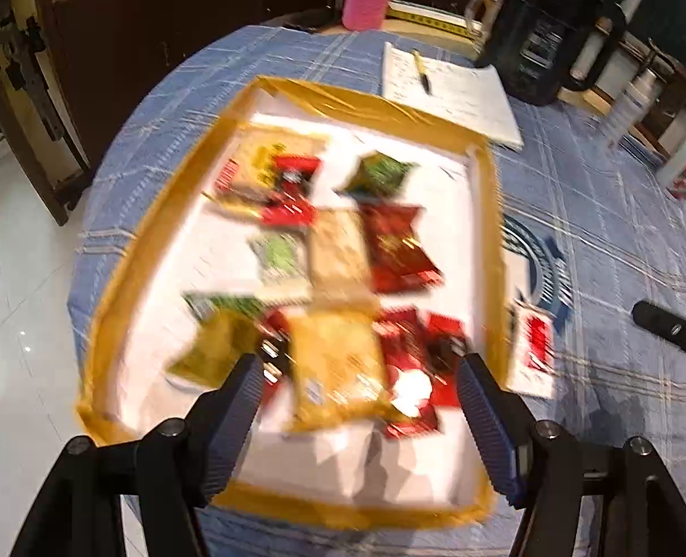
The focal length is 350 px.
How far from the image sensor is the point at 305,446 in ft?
0.585

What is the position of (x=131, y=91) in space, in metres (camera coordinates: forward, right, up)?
(0.935, -0.767, 0.659)

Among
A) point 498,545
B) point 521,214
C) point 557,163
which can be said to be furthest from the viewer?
point 557,163

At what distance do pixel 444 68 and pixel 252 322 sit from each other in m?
0.447

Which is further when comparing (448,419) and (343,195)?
(343,195)

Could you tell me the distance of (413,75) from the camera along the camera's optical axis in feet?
1.297

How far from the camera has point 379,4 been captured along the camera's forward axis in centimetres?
48.1

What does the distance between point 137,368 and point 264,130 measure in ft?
0.682

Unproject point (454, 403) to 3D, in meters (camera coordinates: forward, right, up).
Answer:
(0.191, 0.066, -0.076)

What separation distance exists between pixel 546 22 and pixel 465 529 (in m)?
0.576

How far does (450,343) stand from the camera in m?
0.199

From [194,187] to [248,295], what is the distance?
0.101 meters

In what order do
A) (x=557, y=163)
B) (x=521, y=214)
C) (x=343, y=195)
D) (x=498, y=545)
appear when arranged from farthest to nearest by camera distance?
(x=557, y=163)
(x=521, y=214)
(x=343, y=195)
(x=498, y=545)

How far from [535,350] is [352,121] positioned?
255 millimetres

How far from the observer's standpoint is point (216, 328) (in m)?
0.178

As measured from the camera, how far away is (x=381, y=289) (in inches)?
8.85

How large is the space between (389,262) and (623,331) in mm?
254

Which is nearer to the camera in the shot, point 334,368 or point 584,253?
point 334,368

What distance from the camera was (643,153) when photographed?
1.421 ft

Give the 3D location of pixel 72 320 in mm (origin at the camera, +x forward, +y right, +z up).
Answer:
(221, -224, -36)

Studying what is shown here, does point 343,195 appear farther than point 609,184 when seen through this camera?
No

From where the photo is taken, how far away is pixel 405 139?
31.0cm

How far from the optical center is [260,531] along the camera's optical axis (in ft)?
0.499
